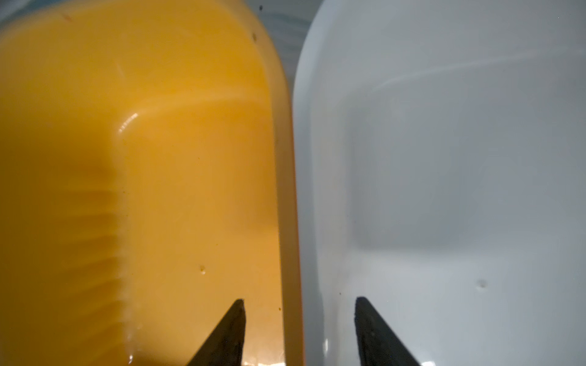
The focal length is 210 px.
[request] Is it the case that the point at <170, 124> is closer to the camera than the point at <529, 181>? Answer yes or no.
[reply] no
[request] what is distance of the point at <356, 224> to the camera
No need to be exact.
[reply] 127 millimetres
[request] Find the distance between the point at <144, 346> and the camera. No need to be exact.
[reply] 155 millimetres
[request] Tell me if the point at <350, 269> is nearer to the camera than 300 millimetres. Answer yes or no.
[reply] yes
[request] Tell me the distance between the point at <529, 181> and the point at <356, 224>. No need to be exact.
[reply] 90 millimetres
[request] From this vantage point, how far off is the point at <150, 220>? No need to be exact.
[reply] 150 millimetres
